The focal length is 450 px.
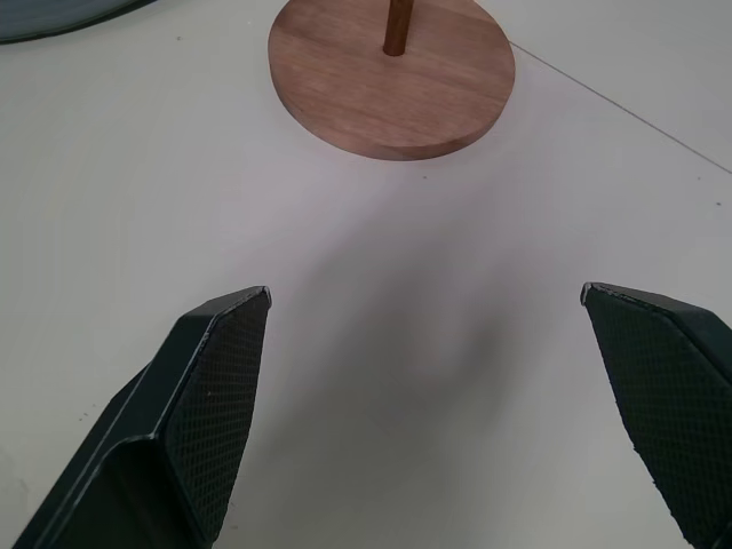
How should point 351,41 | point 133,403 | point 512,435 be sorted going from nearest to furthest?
point 133,403 < point 512,435 < point 351,41

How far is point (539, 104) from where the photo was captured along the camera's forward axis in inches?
9.64

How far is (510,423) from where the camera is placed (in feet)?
0.553

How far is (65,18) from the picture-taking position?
0.732 ft

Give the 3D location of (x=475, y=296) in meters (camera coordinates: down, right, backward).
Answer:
(0.009, 0.048, -0.189)

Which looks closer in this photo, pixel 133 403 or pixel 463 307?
pixel 133 403

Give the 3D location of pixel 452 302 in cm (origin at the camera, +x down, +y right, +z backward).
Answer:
(1.2, 3.8, -18.8)

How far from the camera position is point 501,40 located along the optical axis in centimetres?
24.4

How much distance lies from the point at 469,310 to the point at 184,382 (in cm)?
14.1

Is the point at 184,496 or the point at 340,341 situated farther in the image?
the point at 340,341

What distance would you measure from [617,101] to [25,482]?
0.322m

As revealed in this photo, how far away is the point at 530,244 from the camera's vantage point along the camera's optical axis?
0.671 feet

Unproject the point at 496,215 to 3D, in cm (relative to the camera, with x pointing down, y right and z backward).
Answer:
(-2.7, 6.4, -21.1)

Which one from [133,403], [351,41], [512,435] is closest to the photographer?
[133,403]

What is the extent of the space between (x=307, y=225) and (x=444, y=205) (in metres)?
0.064

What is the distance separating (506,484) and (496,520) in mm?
12

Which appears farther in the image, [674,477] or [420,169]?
[420,169]

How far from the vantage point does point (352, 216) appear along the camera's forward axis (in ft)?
0.668

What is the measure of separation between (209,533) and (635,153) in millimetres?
262

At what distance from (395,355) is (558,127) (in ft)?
0.514

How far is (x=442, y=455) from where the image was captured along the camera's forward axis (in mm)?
162

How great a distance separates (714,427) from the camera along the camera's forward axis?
64 mm

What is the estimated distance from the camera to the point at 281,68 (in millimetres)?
223
